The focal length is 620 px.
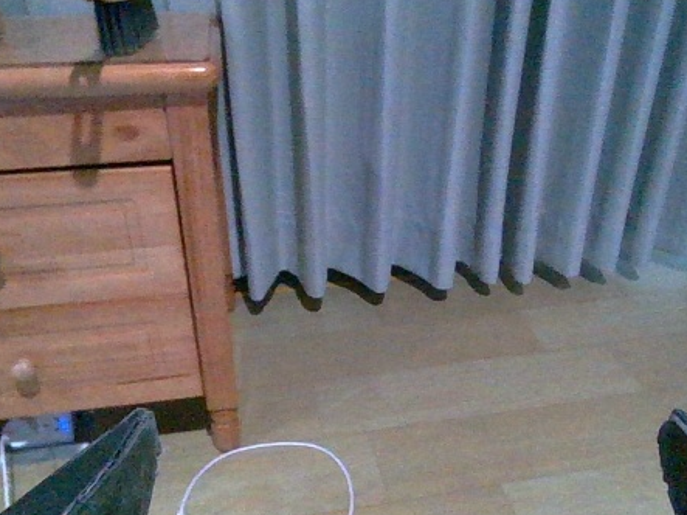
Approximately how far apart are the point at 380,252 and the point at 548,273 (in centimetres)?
43.0

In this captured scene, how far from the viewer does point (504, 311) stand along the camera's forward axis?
45.49 inches

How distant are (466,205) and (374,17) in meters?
0.34

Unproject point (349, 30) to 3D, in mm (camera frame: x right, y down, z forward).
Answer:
(9, -324, 902)

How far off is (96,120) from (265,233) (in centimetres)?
43.2

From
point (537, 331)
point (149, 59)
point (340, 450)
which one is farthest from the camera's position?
point (537, 331)

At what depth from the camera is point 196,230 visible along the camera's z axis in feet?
2.17

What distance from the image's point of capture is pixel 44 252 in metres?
0.65

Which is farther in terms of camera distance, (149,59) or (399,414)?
(399,414)

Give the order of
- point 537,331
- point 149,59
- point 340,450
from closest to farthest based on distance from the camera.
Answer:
point 149,59, point 340,450, point 537,331

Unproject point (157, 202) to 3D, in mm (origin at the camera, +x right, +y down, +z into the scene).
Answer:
(-193, -57, 650)

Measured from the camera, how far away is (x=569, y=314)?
1.15 meters

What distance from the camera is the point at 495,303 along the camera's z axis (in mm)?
1179

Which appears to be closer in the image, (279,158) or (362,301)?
(279,158)

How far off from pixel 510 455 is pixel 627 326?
1.377 feet

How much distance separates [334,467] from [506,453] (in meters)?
0.24

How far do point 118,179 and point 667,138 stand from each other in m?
0.88

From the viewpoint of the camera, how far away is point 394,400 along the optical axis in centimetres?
95.7

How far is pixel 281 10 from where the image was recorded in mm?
896

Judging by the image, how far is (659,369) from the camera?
3.348 ft

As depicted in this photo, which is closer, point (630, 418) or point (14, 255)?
point (14, 255)

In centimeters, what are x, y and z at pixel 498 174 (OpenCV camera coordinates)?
(25.0, -13.3, 100.0)

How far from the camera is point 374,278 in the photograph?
3.487 feet
